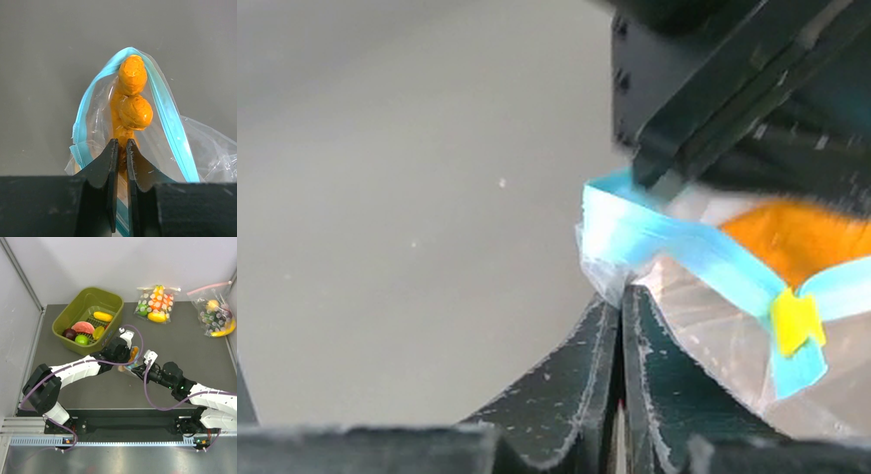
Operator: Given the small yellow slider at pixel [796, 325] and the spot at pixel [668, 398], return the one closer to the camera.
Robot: The spot at pixel [668, 398]
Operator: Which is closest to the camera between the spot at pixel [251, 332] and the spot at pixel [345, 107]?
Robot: The spot at pixel [251, 332]
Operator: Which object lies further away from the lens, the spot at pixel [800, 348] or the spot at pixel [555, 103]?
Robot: The spot at pixel [555, 103]
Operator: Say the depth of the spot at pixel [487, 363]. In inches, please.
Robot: Around 12.0in
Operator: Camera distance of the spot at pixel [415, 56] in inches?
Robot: Around 15.7in
